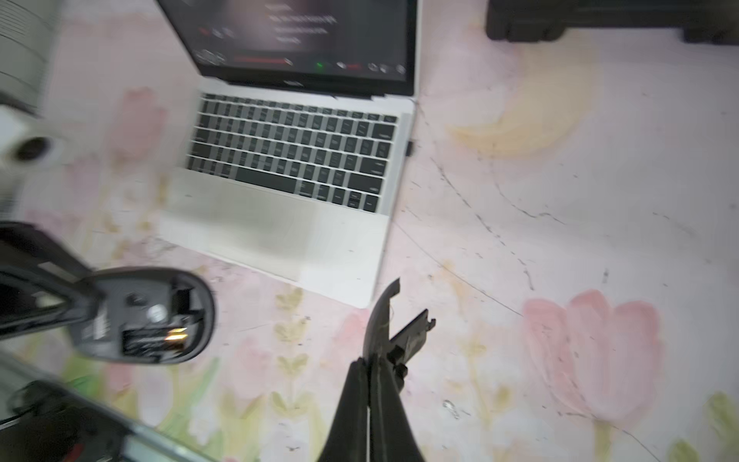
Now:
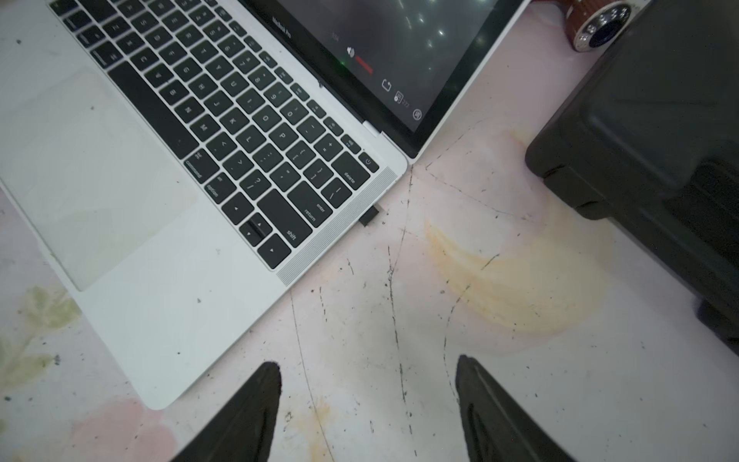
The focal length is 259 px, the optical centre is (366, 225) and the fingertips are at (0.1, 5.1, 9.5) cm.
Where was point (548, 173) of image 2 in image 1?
[507, 33]
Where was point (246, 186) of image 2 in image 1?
[335, 182]
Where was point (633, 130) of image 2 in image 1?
out of view
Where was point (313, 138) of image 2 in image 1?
[350, 130]
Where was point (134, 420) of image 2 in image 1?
[357, 321]
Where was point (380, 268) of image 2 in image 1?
[433, 172]
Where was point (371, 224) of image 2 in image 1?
[412, 152]
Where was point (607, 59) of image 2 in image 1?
out of view
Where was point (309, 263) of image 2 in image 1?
[392, 197]
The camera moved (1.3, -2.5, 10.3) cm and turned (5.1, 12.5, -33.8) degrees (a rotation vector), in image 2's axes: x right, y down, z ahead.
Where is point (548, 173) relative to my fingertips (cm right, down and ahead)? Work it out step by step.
Match in image 1: (507, 33)
Lens distortion: small, but non-square pixels can throw off triangulation
Depth ≈ 19.5 cm
Right of the camera ≈ 13.8 cm
Down from the camera ≈ -3.7 cm
From the fingertips = (right, down, depth) − fingertips = (13.8, -3.7, 19.5) − (0.1, 5.1, 9.5) = (13.7, -8.8, 10.0) cm
Between the fingers? no
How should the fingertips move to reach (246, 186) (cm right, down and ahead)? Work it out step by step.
Match in image 1: (335, 182)
Lens distortion: small
Without the rotation = (335, 182) rotated by (-5.1, -12.5, 33.8) degrees = (303, 176)
Parallax in x = 303 − 246 = 57 px
Pixels from centre = 303 − 366 = -63 px
Depth = (focal length × move right − pixels from centre × move ahead) ÷ parallax = (259 × 1.3 − (-63) × 10.3) ÷ 57 = (336.7 − (-648.9)) ÷ 57 = 985.6 ÷ 57 = 17.3 cm
Right of the camera ≈ -8.0 cm
Down from the camera ≈ -2.4 cm
From the fingertips = (right, down, depth) − fingertips = (-8.0, -2.4, 17.3) − (0.1, 5.1, 9.5) = (-8.1, -7.5, 7.8) cm
Between the fingers? no
